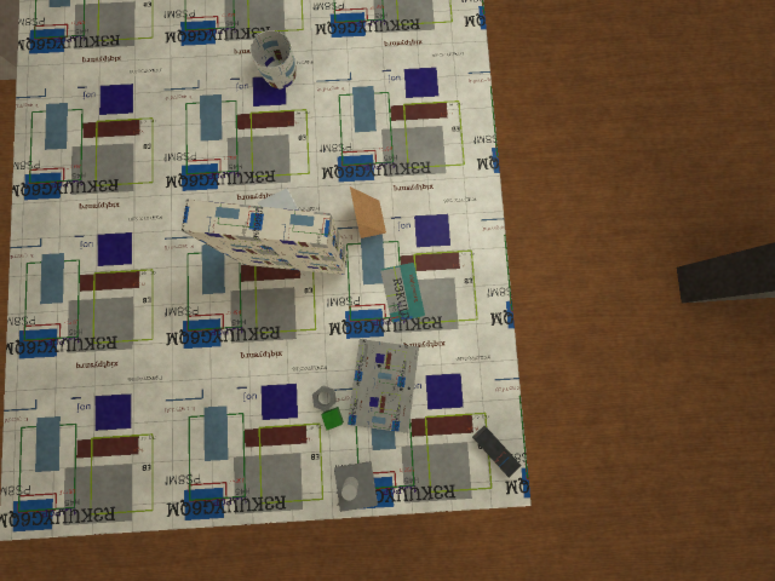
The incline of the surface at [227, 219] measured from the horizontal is 0°.
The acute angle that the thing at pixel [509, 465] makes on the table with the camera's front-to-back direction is 44°.
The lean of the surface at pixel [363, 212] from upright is 25°.
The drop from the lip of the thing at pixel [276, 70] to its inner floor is 0.06 m.
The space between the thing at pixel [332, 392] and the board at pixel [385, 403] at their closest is 0.02 m.
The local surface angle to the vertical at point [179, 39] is 90°.
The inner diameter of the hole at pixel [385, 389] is 0.04 m.
